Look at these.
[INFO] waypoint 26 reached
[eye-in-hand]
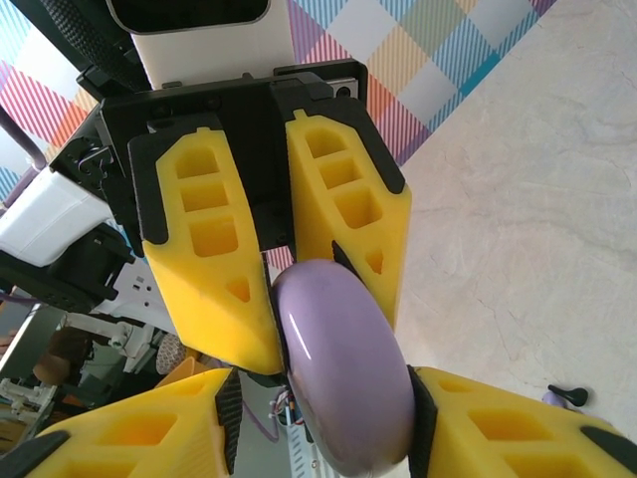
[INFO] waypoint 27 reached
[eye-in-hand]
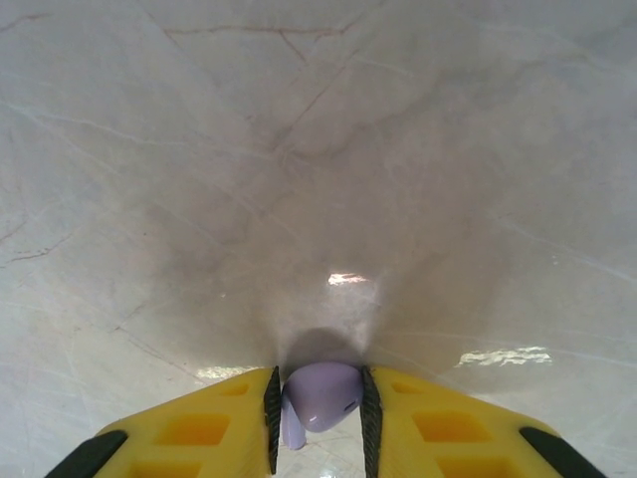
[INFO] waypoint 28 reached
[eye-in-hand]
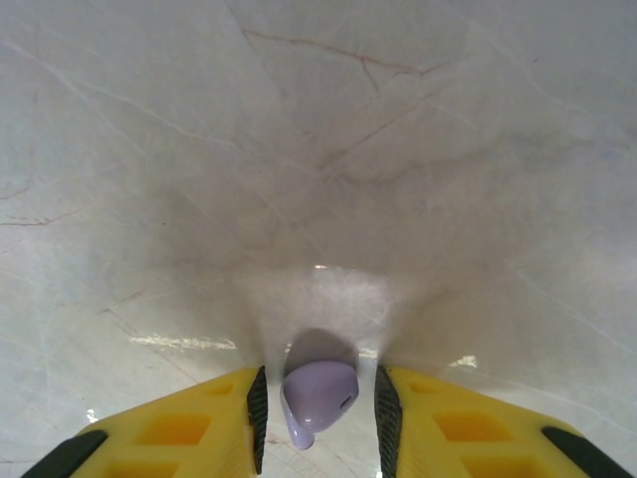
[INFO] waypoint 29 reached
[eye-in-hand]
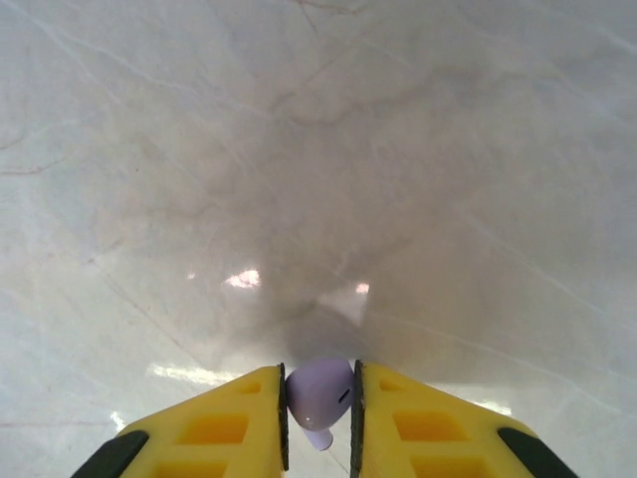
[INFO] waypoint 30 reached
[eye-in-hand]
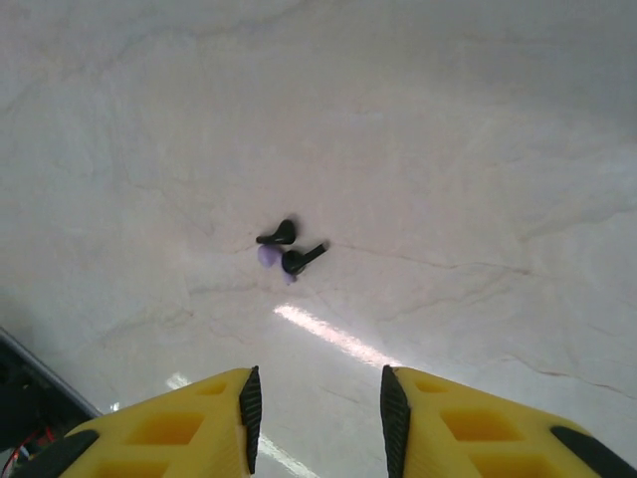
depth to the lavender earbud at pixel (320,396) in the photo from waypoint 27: 0.088 meters
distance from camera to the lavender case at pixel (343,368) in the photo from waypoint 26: 0.071 meters
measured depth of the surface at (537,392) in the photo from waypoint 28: 0.089 meters
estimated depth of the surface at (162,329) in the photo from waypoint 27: 0.092 meters
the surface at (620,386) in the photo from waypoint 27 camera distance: 0.083 meters
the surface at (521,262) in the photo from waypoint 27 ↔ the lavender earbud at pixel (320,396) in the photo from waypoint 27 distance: 0.051 meters
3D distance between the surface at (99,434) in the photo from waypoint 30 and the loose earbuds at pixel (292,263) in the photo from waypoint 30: 0.193 meters
